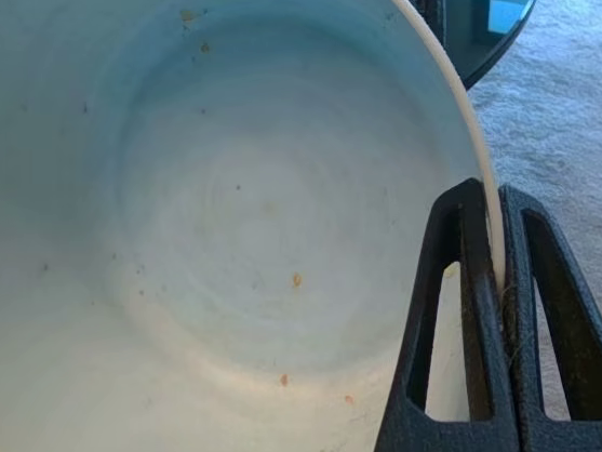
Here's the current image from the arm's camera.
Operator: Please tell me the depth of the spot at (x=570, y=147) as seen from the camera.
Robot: Approximately 113.5 cm
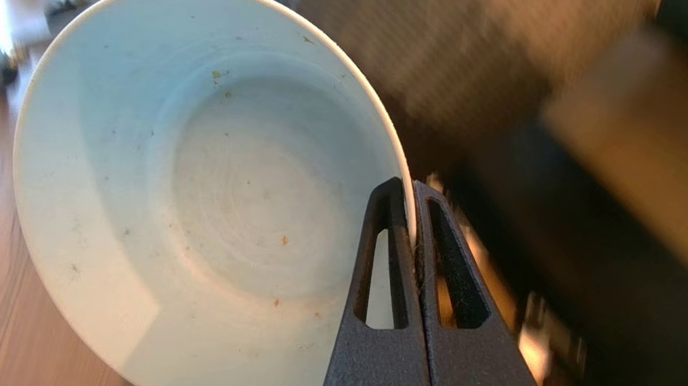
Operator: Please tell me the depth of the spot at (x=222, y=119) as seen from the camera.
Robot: Approximately 16.8 cm
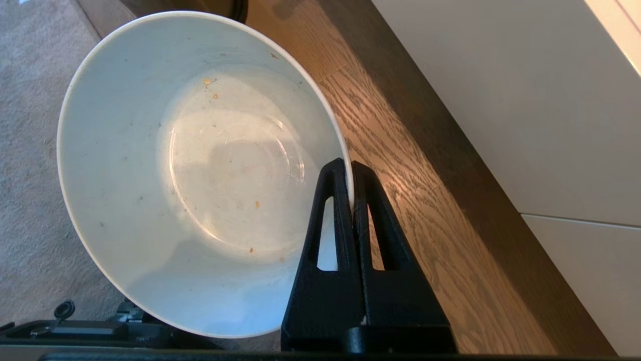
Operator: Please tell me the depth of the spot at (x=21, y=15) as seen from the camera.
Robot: Approximately 68.0 cm
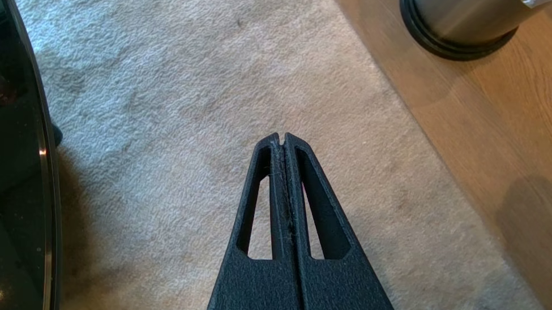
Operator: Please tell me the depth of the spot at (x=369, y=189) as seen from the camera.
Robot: Approximately 68.2 cm
